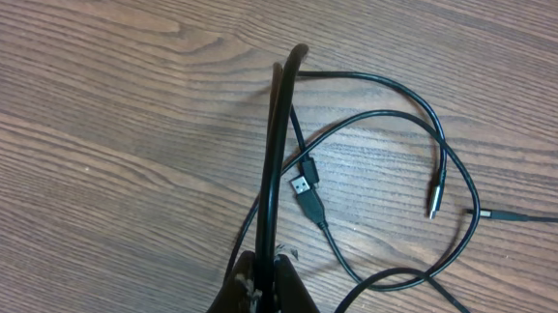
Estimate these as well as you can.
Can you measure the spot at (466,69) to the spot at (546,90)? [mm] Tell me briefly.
Just about 75 millimeters.
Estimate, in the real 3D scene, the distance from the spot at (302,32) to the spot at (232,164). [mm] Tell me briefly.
131 millimeters or so.
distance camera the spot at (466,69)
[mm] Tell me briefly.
Approximately 283 millimeters.
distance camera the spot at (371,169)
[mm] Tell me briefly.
Looks like 271 millimeters.
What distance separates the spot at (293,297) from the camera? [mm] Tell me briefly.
Estimated at 66 millimeters.
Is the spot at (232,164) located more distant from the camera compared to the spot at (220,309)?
yes
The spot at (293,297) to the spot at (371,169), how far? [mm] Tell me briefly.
Roughly 220 millimeters in a straight line.
